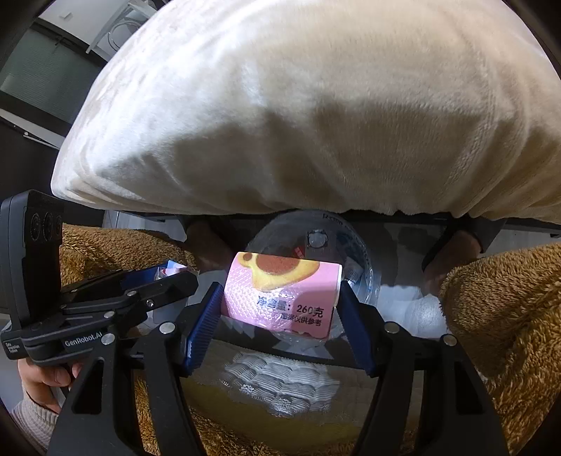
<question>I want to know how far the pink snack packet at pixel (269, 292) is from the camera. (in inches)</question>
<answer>It's roughly 4.2 in from the lens.</answer>
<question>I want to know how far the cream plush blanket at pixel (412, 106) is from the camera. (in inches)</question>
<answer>It's roughly 2.5 in from the lens.</answer>
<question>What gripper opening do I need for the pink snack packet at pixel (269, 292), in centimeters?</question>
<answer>I'd say 3.9 cm.</answer>
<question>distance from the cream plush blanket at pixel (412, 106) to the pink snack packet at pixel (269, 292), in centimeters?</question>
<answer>It's about 11.0 cm.</answer>
